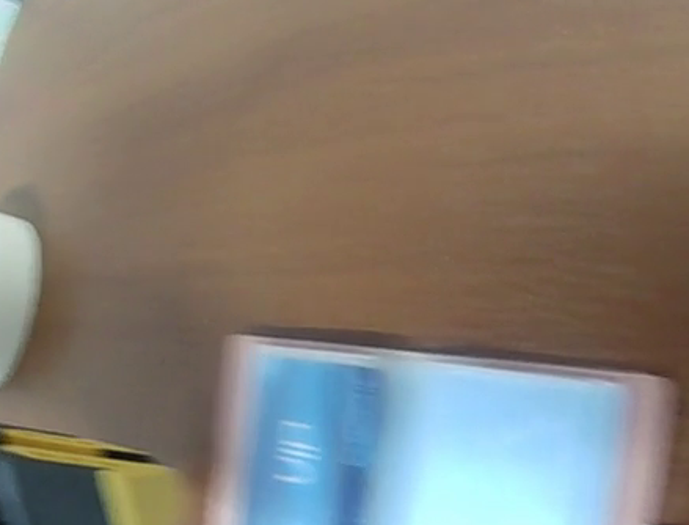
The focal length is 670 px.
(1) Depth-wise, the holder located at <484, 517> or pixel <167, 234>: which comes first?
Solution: holder located at <484, 517>
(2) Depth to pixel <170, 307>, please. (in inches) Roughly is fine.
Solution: 12
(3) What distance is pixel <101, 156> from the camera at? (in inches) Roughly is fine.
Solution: 14
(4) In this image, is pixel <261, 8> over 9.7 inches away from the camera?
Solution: Yes
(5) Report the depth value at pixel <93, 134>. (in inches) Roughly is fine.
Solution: 15
